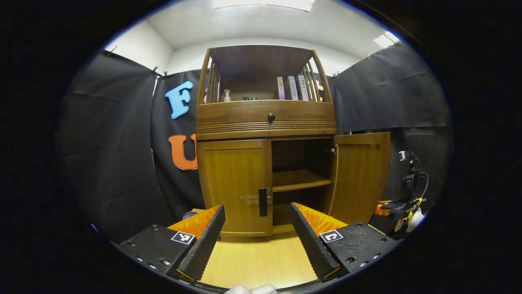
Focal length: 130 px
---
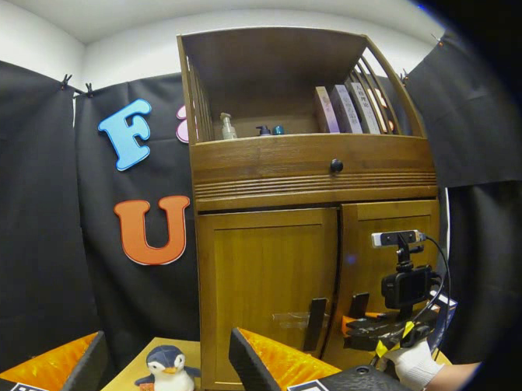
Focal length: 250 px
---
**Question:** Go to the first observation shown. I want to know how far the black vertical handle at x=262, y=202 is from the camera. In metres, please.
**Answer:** 0.436 metres.

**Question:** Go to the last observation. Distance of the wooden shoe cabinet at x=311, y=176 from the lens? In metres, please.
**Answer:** 0.459 metres.

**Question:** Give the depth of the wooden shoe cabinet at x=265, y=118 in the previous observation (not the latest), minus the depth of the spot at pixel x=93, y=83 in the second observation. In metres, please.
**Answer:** -0.552 metres.

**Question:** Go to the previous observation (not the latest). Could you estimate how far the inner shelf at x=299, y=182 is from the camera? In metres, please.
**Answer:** 0.498 metres.

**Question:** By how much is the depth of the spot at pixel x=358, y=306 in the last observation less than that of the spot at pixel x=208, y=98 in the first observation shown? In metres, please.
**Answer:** 0.085 metres.

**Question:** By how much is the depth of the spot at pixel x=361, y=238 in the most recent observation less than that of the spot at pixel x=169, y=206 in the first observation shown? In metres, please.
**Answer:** 0.339 metres.

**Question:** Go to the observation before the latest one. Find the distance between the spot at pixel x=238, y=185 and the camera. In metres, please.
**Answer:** 0.437 metres.

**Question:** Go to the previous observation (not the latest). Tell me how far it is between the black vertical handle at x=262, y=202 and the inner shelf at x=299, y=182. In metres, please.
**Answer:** 0.175 metres.

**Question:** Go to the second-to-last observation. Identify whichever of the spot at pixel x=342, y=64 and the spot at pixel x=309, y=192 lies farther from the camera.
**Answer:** The spot at pixel x=342, y=64.

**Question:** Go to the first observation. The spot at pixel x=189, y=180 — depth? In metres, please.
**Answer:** 0.833 metres.

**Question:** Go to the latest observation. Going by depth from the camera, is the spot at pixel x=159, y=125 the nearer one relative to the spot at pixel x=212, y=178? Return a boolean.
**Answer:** False

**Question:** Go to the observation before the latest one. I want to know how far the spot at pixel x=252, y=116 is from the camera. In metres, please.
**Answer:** 0.431 metres.

